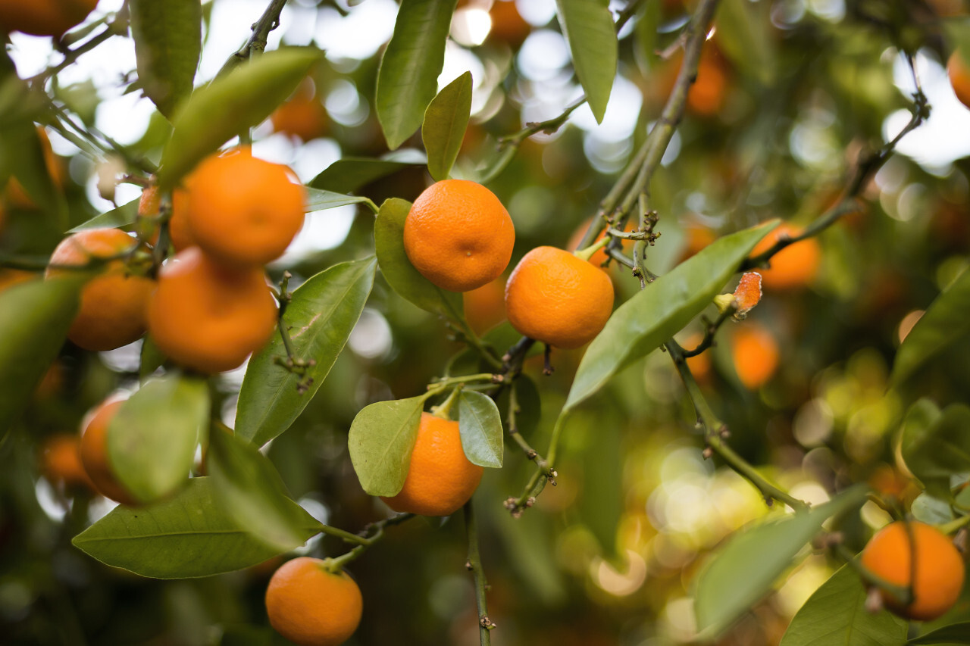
Query: Which of these is closer to the viewer: the spot at pixel <255, 403> or the ripe mandarin at pixel <210, 313>?
Result: The ripe mandarin at pixel <210, 313>.
Query: How far is the small green stem at pixel <478, 575> from me, looking through this camera (cm)? Round it.
Result: About 39 cm.
Query: Compute the depth of the green leaf at pixel <176, 538> in camera coordinates. Give it in cm. Round it.
Result: About 37 cm.
Query: Which one's further back, the spot at pixel <476, 269> or the spot at pixel <186, 134>?
Result: The spot at pixel <476, 269>.
Query: Is it more than 60 cm from the camera to the spot at pixel <319, 319>? Reply YES or NO.
Result: NO.
Query: Quick check: how far is the green leaf at pixel <176, 538> from the ripe mandarin at pixel <210, 313> (cm)? Round it.
Result: About 14 cm.
